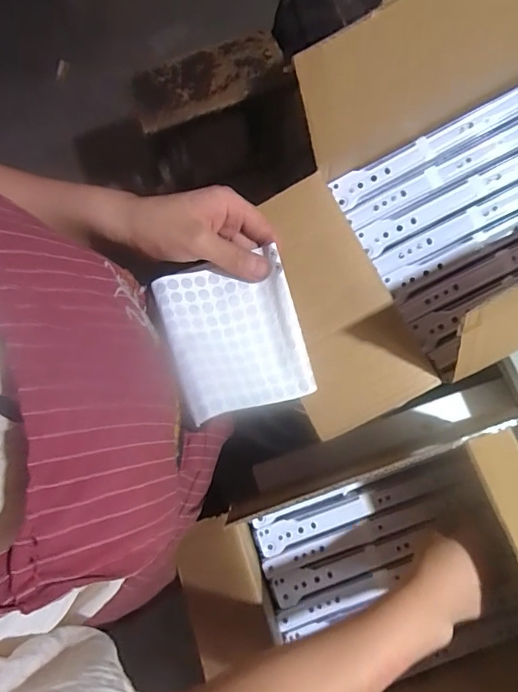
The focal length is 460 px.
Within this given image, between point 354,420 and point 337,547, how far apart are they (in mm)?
203

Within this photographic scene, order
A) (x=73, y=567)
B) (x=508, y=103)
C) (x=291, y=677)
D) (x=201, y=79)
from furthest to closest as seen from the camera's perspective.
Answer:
(x=201, y=79), (x=508, y=103), (x=291, y=677), (x=73, y=567)

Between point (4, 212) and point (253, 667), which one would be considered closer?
point (4, 212)

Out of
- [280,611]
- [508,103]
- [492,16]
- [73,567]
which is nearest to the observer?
[73,567]

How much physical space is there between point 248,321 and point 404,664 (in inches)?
12.33

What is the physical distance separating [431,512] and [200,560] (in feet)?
0.897

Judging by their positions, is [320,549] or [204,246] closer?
[204,246]

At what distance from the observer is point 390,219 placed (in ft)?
1.622

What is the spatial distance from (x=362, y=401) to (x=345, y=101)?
0.895 feet

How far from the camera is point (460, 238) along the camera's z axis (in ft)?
1.600

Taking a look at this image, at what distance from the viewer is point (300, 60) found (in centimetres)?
35.0

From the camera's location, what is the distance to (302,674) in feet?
1.165

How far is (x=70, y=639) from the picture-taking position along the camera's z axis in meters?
0.302

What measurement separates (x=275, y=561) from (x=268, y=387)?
0.281m

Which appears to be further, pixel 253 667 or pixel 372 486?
pixel 372 486

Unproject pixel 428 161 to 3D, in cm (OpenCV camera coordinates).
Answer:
(18.2, -19.7, 49.2)

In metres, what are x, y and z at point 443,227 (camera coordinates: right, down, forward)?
(0.195, -0.125, 0.487)

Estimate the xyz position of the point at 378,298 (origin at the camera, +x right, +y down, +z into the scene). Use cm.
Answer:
(11.4, -4.5, 43.9)

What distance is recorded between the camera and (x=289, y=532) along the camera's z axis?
552 millimetres

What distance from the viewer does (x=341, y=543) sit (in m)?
0.550

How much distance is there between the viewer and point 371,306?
1.441 feet

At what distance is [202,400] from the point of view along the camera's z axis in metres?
0.331

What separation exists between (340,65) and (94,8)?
77.94 inches
